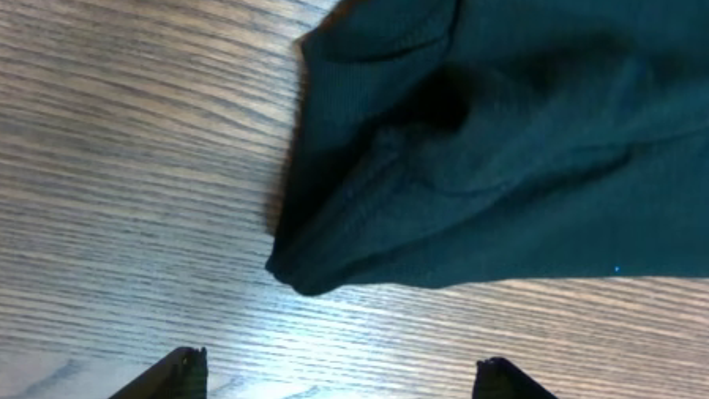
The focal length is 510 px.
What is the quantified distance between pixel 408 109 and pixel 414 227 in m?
0.04

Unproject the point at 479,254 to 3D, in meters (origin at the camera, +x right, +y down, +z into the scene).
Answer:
(0.046, 0.020, 0.189)

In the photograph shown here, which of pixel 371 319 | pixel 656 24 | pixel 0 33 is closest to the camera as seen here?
pixel 0 33

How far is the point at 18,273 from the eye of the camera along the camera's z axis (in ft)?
0.58

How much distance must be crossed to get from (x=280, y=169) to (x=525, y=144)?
82 millimetres

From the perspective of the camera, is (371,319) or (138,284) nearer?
(138,284)

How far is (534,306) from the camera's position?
0.705 feet

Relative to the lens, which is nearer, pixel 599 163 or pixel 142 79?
pixel 142 79

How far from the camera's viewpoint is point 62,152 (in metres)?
0.16

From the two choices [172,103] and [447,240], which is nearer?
[172,103]

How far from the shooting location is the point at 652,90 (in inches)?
6.82

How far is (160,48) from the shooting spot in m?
0.16

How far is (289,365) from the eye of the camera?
0.21 meters

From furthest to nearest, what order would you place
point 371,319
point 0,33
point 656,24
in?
1. point 371,319
2. point 656,24
3. point 0,33

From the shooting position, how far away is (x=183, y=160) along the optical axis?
17.1 centimetres

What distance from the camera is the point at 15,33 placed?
0.493 ft

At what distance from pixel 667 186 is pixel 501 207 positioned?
0.06 m

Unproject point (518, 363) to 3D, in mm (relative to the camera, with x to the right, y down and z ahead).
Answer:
(71, 71, 224)

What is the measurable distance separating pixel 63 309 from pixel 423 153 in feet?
0.46

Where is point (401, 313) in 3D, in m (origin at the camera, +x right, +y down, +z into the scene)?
(0.019, 0.045, 0.206)

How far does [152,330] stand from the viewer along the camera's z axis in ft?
0.63

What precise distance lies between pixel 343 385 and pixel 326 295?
0.145ft

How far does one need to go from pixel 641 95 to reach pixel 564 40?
0.03 meters
